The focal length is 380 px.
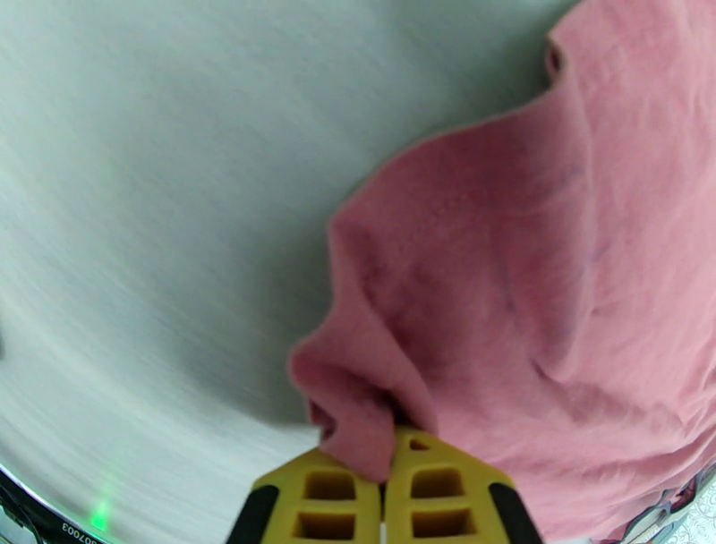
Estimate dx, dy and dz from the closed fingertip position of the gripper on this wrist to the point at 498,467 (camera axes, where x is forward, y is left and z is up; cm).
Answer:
(3.0, -4.6, -2.8)

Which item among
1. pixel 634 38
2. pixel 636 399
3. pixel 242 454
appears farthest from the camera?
pixel 636 399

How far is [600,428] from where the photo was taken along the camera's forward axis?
123mm

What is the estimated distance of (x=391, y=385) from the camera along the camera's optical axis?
85 millimetres

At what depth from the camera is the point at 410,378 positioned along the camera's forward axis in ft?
0.28

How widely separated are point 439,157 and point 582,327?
66 millimetres

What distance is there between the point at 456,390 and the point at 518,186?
54 millimetres

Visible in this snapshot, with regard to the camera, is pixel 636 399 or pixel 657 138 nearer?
pixel 657 138

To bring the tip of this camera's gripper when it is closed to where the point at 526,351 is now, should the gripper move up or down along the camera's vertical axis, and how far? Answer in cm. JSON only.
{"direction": "up", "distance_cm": 2.5}

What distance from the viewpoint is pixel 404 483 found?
0.06m

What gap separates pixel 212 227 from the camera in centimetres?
7.2

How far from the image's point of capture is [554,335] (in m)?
0.09

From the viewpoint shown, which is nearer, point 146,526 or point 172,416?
point 172,416

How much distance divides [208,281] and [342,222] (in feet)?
0.10

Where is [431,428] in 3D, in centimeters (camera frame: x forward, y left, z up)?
(9.1, -1.6, -4.3)

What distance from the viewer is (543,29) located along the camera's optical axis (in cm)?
6.8

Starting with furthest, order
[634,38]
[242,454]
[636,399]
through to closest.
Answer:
[636,399], [242,454], [634,38]

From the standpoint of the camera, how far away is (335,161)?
72 millimetres

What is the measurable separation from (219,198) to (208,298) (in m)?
0.02

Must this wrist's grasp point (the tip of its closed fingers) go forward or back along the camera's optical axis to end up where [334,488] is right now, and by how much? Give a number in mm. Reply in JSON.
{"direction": "back", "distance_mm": 21}

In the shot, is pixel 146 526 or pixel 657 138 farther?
pixel 146 526

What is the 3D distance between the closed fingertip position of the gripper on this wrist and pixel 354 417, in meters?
0.02

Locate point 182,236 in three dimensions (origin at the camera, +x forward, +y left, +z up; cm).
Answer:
(7.1, 3.9, 0.6)

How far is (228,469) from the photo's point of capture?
0.322 feet

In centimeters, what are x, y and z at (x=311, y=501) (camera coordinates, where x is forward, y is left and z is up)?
(5.6, 1.1, -4.2)

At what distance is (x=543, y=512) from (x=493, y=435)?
112 mm
